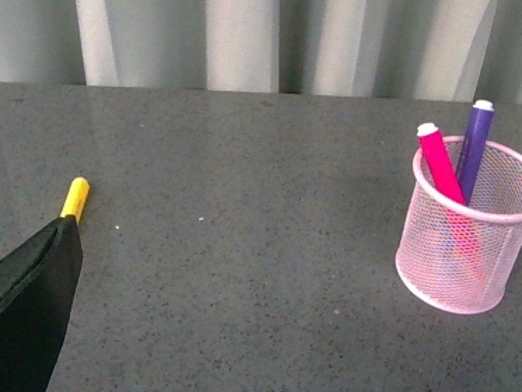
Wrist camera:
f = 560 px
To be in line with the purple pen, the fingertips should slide 14.4 cm right.
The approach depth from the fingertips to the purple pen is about 23.9 cm.
